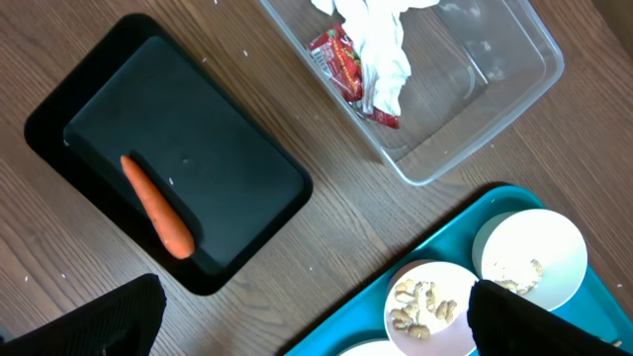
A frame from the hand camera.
> What are the coordinates, in m, of the red wrapper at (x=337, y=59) in a camera-centered frame with axes x right, y down, z forward?
(0.022, -0.131, 0.352)
> How far and in which direction is the carrot from the gripper's fingertips? Give it as x, y, z in m using camera axes x right, y down, z forward.
(-0.164, 0.025, 0.268)
